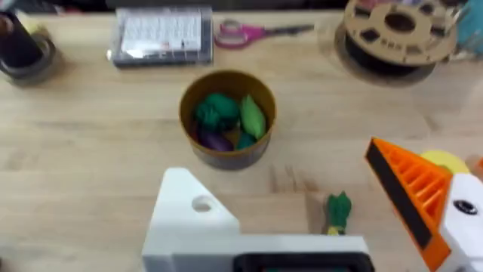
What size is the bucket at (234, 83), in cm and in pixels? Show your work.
Physical size ≈ 15.2 cm
Opposite edges: (212, 165), (238, 71)
Size in pixels = √((238 - 212)² + (165 - 71)²) = 98 px
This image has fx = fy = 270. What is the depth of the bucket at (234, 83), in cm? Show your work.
Distance from the camera = focal length × physical size / size in pixels = 270 × 15.2 / 98 = 41.9 cm
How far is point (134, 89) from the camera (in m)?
0.53
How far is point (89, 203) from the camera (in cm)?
43.1
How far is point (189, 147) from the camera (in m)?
0.47
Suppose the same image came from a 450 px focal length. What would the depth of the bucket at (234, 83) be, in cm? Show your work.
Distance from the camera = focal length × physical size / size in pixels = 450 × 15.2 / 98 = 69.8 cm
